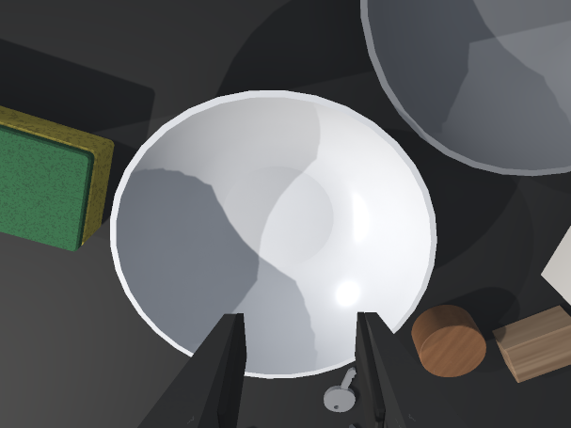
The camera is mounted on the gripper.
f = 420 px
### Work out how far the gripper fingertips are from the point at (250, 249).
17.0 centimeters.

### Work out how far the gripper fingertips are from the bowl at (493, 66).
19.1 centimeters.

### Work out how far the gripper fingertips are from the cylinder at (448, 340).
20.6 centimeters.

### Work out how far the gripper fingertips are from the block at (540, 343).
24.3 centimeters.

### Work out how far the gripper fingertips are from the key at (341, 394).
24.5 centimeters.

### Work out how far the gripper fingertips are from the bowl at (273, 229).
16.3 centimeters.

